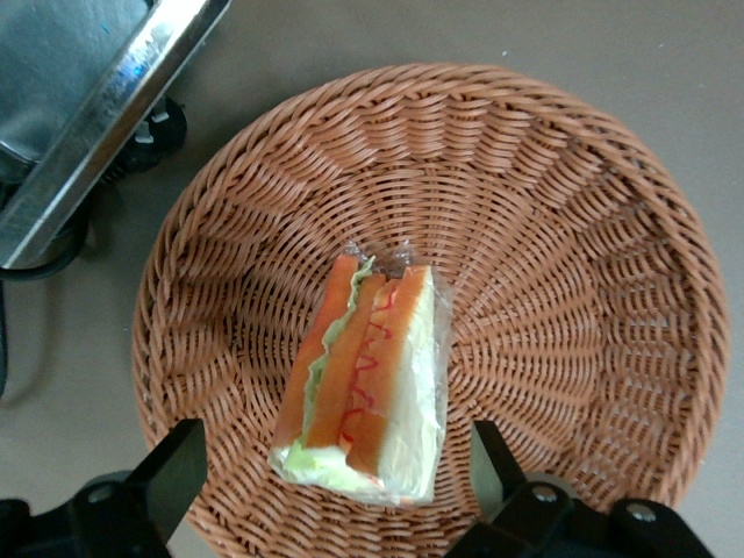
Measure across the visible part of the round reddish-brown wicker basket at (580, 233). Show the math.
Physical size ≈ 28.3 cm
Edge pixels: (134, 373), (708, 246)
Apparent size = √((708 − 134)² + (373 − 246)²) = 588 px
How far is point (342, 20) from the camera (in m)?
0.246
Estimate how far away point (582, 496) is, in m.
0.256
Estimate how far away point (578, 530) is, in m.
0.098
